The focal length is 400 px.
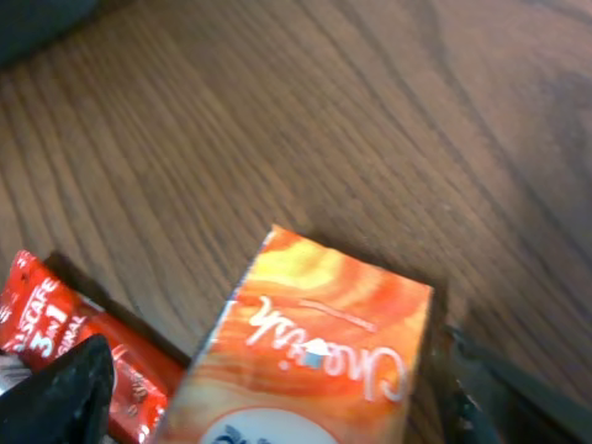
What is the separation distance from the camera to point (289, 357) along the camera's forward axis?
9.5cm

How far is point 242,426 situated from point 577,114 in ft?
0.545

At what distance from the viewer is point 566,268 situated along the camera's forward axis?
143 mm

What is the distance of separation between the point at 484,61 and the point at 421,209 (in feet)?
0.240

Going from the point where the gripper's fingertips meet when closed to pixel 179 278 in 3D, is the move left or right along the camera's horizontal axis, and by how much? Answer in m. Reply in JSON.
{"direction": "left", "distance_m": 0.035}

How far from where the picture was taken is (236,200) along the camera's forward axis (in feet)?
0.505

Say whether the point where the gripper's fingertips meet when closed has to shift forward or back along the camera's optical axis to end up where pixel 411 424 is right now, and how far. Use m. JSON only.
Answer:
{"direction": "forward", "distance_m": 0.033}

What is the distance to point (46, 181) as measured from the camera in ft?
0.521

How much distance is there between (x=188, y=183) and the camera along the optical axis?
157 mm

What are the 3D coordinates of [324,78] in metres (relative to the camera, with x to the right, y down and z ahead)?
(0.012, -0.061, 0.172)

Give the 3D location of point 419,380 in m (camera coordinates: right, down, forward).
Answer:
(0.040, 0.051, 0.132)

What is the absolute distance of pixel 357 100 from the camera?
0.549 feet

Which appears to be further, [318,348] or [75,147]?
[75,147]

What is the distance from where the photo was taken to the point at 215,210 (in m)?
0.153

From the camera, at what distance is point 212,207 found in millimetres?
153

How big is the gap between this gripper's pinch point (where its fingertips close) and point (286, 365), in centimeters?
0.6

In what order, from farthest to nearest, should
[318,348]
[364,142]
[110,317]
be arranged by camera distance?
1. [364,142]
2. [110,317]
3. [318,348]

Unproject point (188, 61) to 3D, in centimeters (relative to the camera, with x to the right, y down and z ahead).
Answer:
(-4.9, -7.3, 17.7)

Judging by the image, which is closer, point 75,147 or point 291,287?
point 291,287

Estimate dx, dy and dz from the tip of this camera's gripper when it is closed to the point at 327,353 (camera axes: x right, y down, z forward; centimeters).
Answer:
(1.6, -0.3, 0.2)

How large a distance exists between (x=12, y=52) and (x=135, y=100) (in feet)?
0.221

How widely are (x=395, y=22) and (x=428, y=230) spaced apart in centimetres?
9.6

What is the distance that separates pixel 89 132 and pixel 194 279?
0.271ft

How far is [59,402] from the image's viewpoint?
0.224 ft

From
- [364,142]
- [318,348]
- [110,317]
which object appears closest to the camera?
[318,348]

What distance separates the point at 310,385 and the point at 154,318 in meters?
0.072
